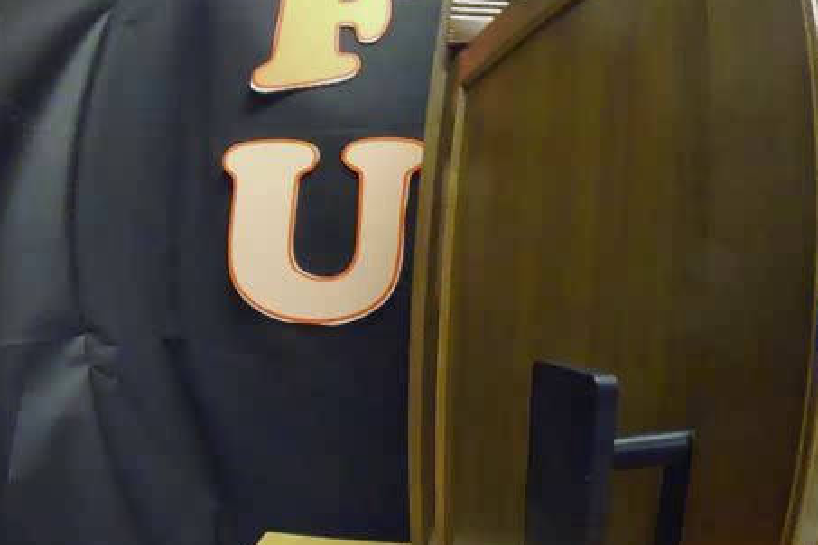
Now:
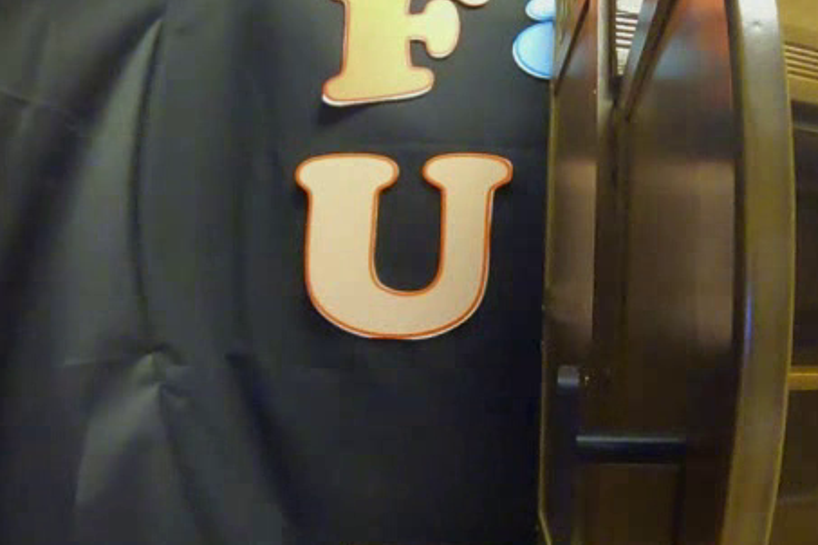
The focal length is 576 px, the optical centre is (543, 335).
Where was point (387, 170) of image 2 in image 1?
[308, 155]
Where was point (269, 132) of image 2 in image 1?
[203, 119]
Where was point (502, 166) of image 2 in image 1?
[419, 151]
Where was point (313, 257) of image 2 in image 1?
[235, 241]
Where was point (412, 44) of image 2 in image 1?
[342, 30]
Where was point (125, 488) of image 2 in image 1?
[55, 465]
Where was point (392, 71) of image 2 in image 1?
[321, 57]
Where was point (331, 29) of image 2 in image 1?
[266, 17]
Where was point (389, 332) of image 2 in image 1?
[305, 317]
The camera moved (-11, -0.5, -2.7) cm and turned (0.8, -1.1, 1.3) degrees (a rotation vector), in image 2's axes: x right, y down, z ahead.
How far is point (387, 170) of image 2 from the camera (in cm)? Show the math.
In image 1: (308, 155)
Lens distortion: too large to triangulate
Depth: about 83.4 cm
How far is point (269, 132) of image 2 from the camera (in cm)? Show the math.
In image 1: (203, 119)
Lens distortion: too large to triangulate
Depth: about 82.5 cm
